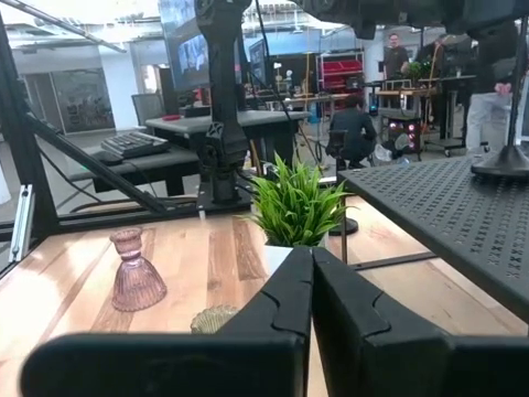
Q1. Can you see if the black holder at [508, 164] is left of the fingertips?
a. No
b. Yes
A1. a

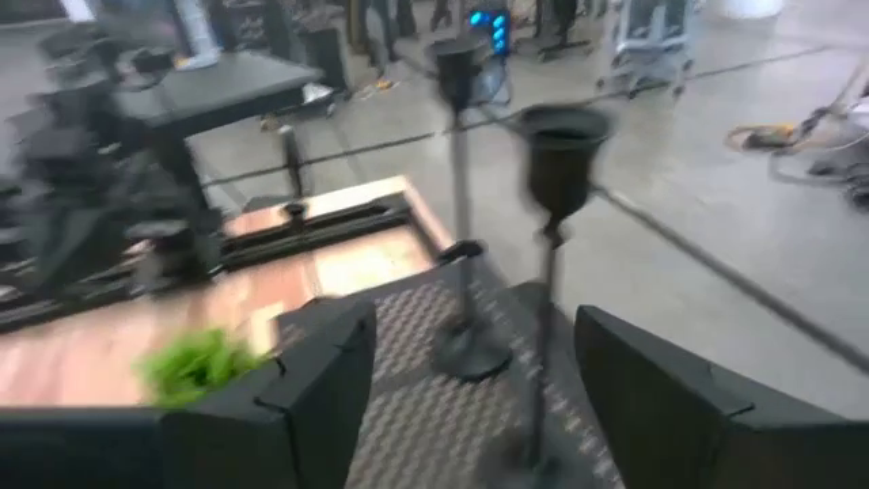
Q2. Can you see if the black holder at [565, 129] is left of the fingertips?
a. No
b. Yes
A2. a

